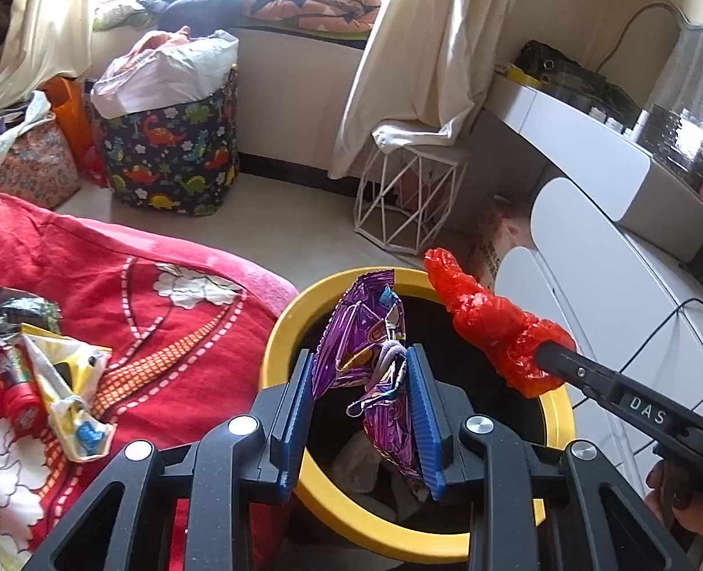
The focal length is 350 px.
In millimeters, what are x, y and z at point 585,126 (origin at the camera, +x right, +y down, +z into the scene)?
(493, -332, 562)

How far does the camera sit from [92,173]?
116.4 cm

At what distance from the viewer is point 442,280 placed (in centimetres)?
25.0

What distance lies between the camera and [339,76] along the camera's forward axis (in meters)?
1.18

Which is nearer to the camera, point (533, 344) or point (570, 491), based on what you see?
point (570, 491)

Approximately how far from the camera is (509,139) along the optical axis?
122.8cm

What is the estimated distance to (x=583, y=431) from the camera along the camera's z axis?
1.472 feet

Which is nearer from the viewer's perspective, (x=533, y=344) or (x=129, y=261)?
(x=533, y=344)

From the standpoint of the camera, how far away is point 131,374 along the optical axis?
0.21m

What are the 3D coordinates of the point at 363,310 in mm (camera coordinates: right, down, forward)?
(4, 10, 135)

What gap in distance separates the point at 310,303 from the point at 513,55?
1370 mm

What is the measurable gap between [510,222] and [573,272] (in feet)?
1.81

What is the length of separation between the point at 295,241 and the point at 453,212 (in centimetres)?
67.9

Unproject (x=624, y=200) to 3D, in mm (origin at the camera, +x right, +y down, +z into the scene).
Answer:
(466, -143, 454)

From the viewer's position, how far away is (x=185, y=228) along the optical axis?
3.691 ft

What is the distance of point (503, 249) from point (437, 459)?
3.567ft

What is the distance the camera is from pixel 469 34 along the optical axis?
33.60 inches

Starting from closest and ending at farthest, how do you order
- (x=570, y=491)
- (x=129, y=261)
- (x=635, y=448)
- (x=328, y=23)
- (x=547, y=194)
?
(x=570, y=491)
(x=129, y=261)
(x=635, y=448)
(x=547, y=194)
(x=328, y=23)

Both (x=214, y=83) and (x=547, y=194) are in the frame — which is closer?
(x=547, y=194)

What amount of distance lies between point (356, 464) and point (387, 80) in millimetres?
1143

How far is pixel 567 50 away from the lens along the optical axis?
101.0cm

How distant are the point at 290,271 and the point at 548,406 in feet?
3.04

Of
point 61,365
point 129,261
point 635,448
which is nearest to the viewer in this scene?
point 61,365
